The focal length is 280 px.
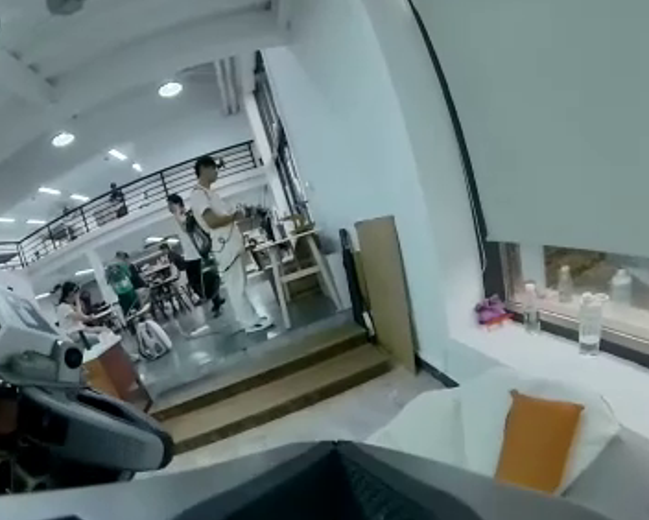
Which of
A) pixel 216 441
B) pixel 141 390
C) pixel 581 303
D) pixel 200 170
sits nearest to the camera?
pixel 581 303

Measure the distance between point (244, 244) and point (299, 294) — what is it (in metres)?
0.975

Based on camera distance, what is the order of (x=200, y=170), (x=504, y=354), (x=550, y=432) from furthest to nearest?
(x=200, y=170), (x=504, y=354), (x=550, y=432)

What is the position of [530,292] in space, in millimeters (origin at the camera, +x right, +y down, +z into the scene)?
(854, 108, 983)

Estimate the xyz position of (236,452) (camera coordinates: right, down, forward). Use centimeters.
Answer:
(-56.9, 117.7, 143.9)

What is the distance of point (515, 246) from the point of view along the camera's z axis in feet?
4.148

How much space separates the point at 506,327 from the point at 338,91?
165.7 centimetres

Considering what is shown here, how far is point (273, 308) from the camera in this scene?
2886 millimetres

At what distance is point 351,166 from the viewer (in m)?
1.853

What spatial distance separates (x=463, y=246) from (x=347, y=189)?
1.019 m

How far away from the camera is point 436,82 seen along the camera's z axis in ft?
3.855

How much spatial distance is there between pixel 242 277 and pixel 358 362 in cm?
129.1

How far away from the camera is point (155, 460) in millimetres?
131

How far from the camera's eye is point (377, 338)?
2172mm

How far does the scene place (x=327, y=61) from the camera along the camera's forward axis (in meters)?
1.661

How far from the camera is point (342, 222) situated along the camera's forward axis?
2.371 metres

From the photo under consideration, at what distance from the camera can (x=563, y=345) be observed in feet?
2.773

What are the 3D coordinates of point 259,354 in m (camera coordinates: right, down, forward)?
(-0.558, 0.783, 2.209)

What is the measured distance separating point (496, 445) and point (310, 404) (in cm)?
134.0

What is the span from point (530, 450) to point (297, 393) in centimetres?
148.6

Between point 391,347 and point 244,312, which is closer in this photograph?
point 391,347

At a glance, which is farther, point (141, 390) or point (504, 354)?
point (141, 390)

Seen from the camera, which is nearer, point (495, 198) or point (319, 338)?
point (495, 198)
